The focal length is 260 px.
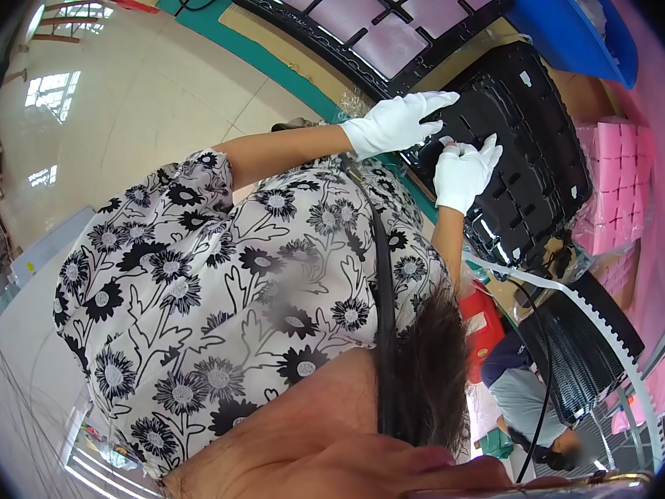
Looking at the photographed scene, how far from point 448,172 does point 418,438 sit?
30.7cm

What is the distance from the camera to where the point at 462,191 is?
308mm

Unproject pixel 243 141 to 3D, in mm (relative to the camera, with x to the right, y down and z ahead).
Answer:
(-107, -130, 275)

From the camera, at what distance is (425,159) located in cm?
37.8

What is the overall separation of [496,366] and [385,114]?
55.71 inches

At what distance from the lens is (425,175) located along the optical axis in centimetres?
38.4

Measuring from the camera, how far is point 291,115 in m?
1.129

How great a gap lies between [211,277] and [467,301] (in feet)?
5.757

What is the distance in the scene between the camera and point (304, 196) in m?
0.165

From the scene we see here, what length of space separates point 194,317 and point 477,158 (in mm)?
365

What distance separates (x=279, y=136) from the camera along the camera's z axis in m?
0.284

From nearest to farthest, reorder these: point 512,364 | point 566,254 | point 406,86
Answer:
point 406,86, point 566,254, point 512,364

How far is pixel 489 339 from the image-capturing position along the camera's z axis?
130.5 centimetres

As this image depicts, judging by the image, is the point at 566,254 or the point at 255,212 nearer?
the point at 255,212

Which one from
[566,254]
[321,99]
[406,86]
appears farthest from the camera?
[566,254]

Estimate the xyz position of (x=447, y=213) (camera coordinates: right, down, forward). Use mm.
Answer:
(157, -50, 324)

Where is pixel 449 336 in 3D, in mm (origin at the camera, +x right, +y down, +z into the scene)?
(87, 64, 168)

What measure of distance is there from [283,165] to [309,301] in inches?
8.77

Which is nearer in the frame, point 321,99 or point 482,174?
point 482,174

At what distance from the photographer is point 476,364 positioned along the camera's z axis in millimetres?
1192

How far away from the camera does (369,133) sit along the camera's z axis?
0.297 meters

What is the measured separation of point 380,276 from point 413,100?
0.241 metres
